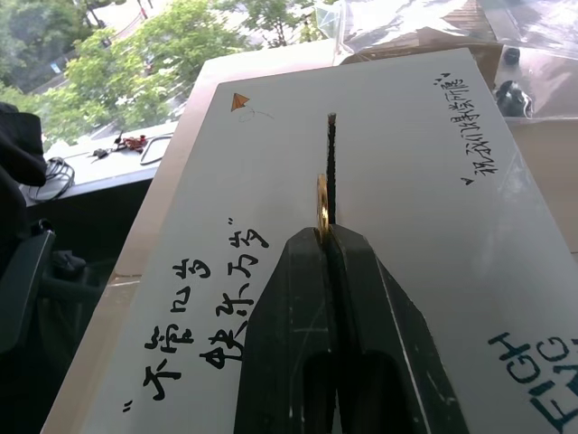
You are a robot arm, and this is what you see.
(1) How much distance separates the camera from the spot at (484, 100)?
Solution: 13.0 centimetres
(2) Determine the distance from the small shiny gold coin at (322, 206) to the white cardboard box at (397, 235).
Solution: 2.3 centimetres
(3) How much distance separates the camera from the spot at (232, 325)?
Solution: 9.4 centimetres
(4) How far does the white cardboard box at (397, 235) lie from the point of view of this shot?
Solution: 10.1 centimetres
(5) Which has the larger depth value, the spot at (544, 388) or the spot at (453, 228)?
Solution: The spot at (453, 228)
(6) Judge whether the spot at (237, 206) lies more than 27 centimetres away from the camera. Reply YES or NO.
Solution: NO
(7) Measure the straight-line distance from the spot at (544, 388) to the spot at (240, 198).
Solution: 9.6 centimetres
